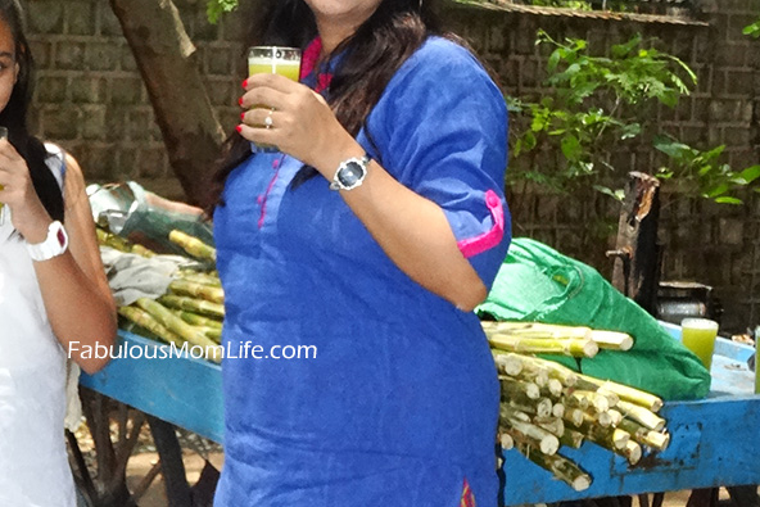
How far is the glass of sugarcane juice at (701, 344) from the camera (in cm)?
420.3
